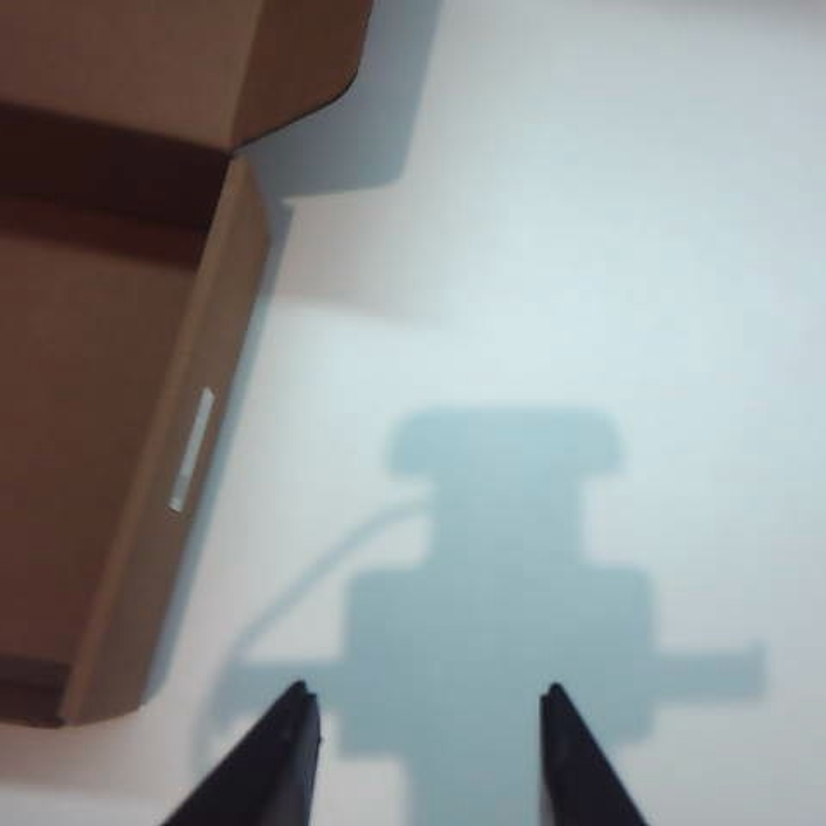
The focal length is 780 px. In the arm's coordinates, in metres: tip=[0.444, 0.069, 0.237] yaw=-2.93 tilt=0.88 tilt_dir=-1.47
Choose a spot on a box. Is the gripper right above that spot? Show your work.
Box: pixel (102, 432)
Going straight down, the gripper lands at: (408, 683)
Error right in the image ≈ -0.122 m
Error up in the image ≈ 0.088 m
Image right, in the arm's axes = (cos(yaw), sin(yaw)) = (cos(-2.93), sin(-2.93)) = (-0.978, -0.210)
Image up, in the arm's axes = (-sin(yaw), cos(yaw)) = (0.210, -0.978)
Move = error right × image right + error up × image up = -0.122 × (-0.978, -0.210) + 0.088 × (0.210, -0.978) = (0.138, -0.060) m
New position = tip + move = (0.444, 0.069) + (0.138, -0.060) = (0.582, 0.009) m
Distance to move = √(0.138² + (-0.060)²) = 0.150 m
Lined up (within 0.02 m)? 0.150 ≥ 0.02, so no
